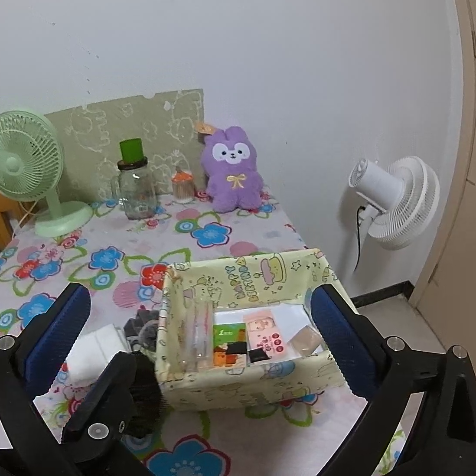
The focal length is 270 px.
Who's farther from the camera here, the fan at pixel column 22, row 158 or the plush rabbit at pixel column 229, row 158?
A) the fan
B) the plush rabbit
B
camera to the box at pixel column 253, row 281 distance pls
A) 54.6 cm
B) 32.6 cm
B
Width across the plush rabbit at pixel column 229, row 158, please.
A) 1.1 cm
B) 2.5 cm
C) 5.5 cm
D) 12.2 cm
D
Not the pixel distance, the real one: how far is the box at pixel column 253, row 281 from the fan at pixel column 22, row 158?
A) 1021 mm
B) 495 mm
B
